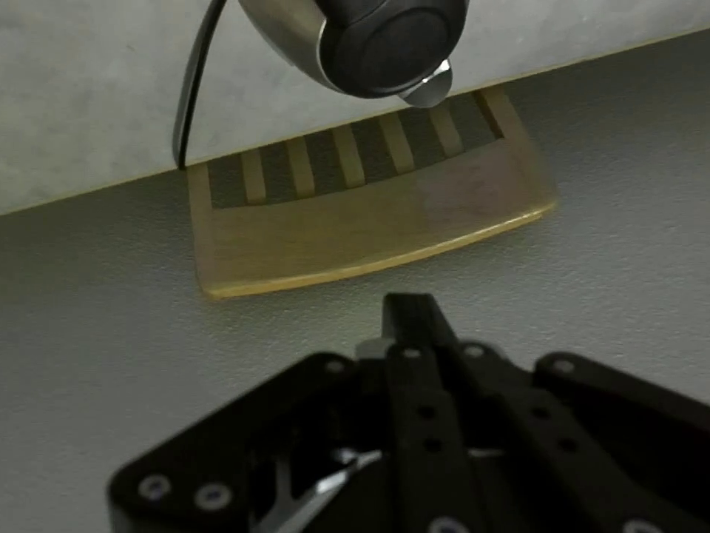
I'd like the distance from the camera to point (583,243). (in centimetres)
63 centimetres
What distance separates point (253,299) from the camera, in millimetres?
636 millimetres
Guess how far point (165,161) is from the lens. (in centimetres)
61 centimetres
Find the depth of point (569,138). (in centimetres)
69 centimetres
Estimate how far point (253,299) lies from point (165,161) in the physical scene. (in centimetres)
19 centimetres
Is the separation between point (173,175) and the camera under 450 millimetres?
no
